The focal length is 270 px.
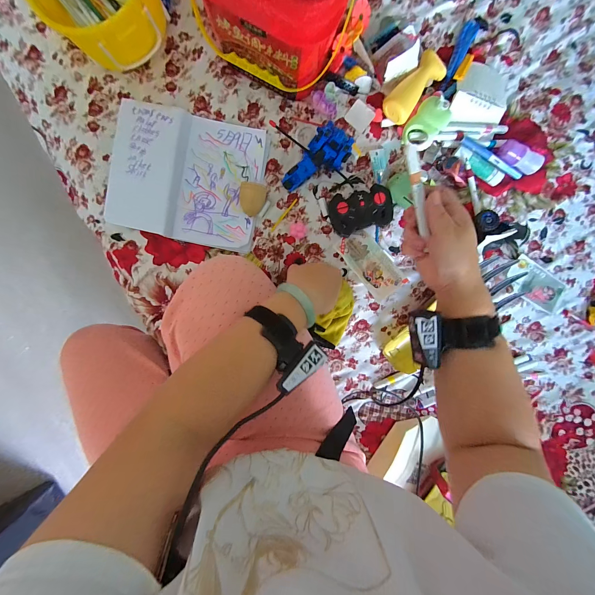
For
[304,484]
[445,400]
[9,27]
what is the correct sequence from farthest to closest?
[9,27] > [445,400] > [304,484]

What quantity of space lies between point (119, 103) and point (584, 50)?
2.830ft

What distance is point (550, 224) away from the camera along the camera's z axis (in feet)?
1.691

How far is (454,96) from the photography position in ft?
1.533

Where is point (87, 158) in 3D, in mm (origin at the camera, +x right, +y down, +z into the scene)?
(-354, -234, 458)

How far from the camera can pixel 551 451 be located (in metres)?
0.554

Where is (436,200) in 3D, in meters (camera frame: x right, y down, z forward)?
(0.159, -0.112, 0.312)

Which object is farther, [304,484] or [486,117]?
[486,117]

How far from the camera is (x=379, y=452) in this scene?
0.519 metres

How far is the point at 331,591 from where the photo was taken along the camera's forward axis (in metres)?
0.169

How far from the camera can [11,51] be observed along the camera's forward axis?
0.453 meters

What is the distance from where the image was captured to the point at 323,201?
48.4cm

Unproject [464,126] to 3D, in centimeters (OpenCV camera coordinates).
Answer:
(29.7, -30.5, 48.5)

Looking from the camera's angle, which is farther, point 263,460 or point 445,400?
point 445,400

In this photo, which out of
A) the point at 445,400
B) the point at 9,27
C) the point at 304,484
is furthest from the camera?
the point at 9,27

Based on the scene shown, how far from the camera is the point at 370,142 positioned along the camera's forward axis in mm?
489

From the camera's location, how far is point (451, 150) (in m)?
0.499

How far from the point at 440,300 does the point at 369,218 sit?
205mm

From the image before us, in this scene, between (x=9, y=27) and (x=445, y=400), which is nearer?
(x=445, y=400)

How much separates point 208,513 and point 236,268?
0.259 metres

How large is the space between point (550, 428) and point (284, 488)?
59.9 cm

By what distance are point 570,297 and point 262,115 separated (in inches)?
26.34

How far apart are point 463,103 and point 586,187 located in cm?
30.0
